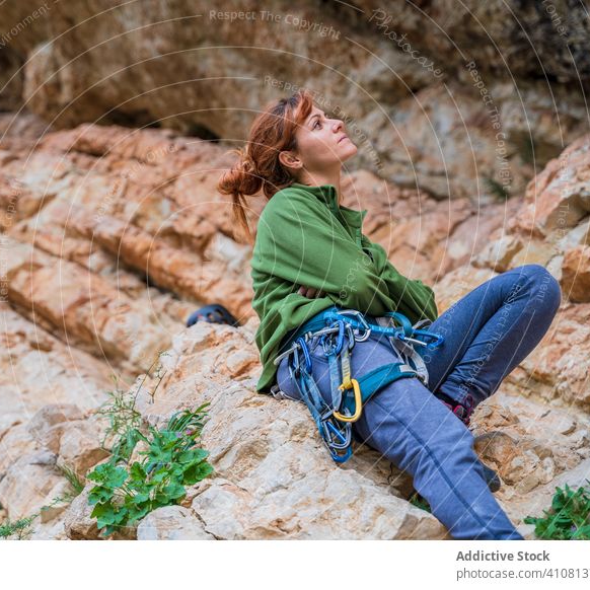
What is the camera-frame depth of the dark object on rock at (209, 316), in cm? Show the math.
Edges: (185, 322), (238, 322)
Real size across the line of sight ~ 39.5 cm
Size in pixels = 238 - 185 = 53 px
Focal length ~ 760 px
Distance = focal length * real size / size in pixels = 760 * 39.5 / 53 = 566.4 cm
